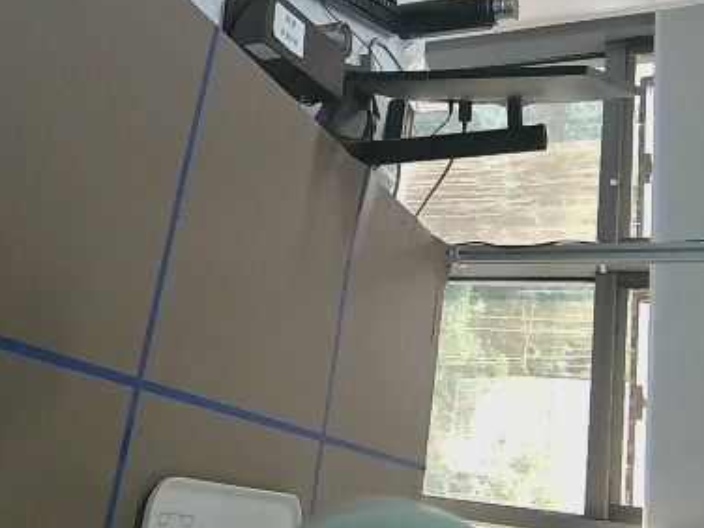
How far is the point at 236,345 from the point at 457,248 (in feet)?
2.345

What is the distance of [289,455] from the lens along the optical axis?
3.764 feet

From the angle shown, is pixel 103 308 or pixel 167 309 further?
pixel 167 309

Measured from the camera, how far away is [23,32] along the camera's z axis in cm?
71.4

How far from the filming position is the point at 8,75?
70.1cm

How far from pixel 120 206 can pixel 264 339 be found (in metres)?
0.313

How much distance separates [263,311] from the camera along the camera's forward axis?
3.524 ft

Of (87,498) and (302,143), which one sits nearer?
(87,498)

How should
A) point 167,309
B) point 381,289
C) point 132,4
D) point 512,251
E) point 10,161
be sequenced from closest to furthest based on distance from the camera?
point 10,161
point 132,4
point 167,309
point 381,289
point 512,251

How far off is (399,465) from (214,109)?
77.1 centimetres

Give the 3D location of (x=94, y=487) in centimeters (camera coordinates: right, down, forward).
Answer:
(-24.0, 20.8, 80.9)

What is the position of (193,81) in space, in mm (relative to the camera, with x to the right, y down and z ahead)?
(-172, -198, 932)

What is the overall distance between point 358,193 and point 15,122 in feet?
2.223

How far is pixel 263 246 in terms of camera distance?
1070 millimetres

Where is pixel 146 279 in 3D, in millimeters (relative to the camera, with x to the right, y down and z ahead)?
(-206, 16, 869)

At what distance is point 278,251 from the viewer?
1.104 meters

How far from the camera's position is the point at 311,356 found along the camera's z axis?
1.195m

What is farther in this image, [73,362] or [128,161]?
[128,161]

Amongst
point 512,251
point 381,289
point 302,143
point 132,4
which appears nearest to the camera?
point 132,4

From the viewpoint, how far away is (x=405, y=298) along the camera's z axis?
1504mm

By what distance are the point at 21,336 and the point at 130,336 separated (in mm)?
139

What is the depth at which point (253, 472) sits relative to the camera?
1.065 metres

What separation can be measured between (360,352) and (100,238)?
0.611m
